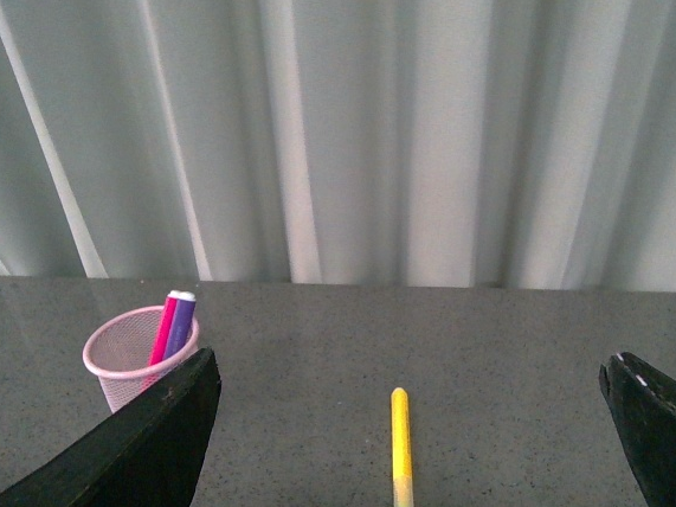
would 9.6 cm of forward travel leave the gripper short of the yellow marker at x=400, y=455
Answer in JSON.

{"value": true}

